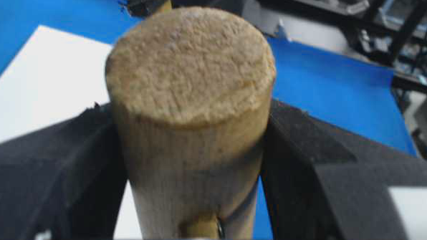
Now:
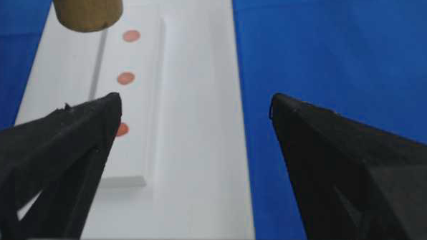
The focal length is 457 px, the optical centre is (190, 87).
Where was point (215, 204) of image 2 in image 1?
out of view
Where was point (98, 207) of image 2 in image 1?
out of view
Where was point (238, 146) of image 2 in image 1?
out of view
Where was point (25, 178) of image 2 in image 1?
on the gripper
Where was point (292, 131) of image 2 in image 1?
on the gripper
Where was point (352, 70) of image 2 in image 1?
out of view
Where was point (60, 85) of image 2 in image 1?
out of view
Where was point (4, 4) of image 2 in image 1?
out of view
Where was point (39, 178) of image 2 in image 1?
on the gripper
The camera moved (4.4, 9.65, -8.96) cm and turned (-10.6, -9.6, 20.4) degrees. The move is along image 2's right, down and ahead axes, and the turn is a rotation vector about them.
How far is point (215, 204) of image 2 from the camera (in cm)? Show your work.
Match in image 1: out of view, so can't triangulate
Depth by eye ~ 38.0 cm
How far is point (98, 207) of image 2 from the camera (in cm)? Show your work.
Match in image 1: out of view, so can't triangulate
Depth by eye ~ 38.9 cm
